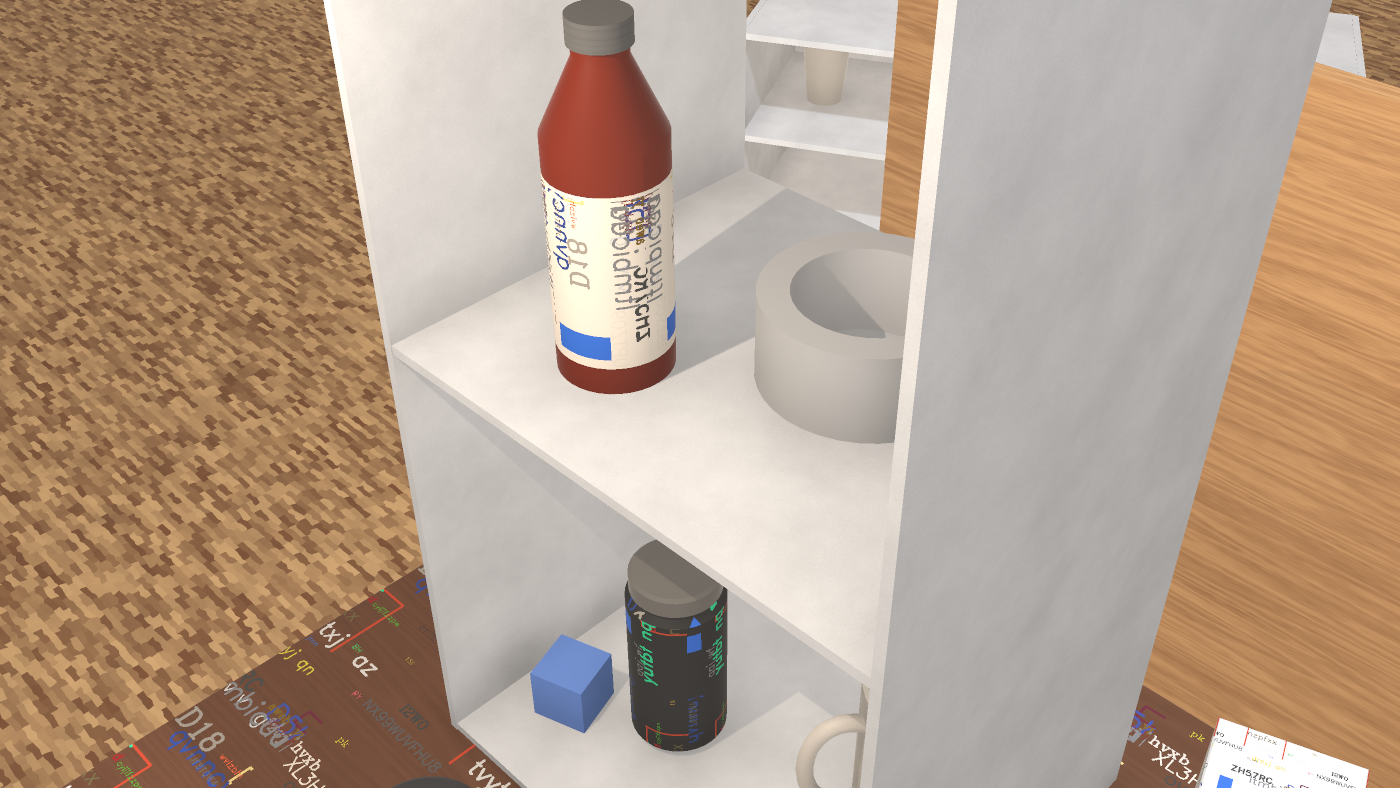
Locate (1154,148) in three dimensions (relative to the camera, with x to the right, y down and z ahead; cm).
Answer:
(16.0, -8.7, 49.5)

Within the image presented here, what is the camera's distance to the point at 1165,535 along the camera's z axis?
710 mm

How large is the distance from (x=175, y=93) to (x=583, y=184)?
2862mm

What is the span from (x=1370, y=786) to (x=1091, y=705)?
1.843ft

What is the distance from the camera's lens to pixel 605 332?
65.3cm

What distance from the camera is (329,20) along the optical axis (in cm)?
60.7

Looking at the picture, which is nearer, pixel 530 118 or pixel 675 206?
pixel 530 118

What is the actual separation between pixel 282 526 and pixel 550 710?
125.4 centimetres

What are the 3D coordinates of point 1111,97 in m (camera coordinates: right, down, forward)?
(0.133, -0.096, 0.454)

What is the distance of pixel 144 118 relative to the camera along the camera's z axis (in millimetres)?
3070

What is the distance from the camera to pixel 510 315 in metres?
0.729

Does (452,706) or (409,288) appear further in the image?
(452,706)

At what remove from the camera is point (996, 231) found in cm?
43.7

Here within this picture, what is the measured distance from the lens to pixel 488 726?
0.886 meters

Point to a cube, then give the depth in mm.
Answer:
(572, 683), 865 mm

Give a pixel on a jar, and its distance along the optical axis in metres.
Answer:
(675,649), 0.806 metres

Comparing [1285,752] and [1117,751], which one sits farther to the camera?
[1117,751]

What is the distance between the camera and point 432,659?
938mm

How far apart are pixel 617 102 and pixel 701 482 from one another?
16.9cm
